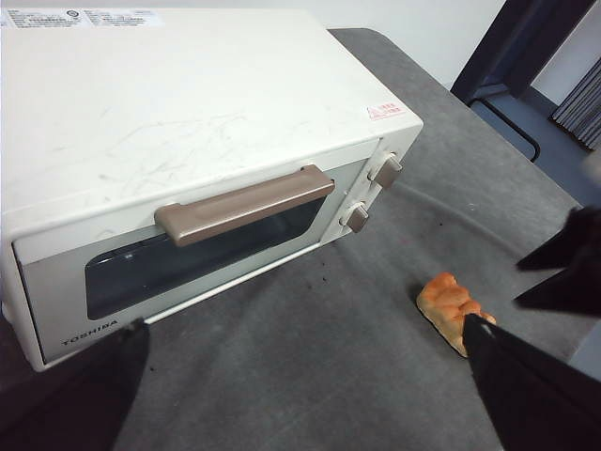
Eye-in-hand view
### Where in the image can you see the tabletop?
column 310, row 349

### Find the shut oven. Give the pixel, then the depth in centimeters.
column 189, row 113, 30.7 centimeters

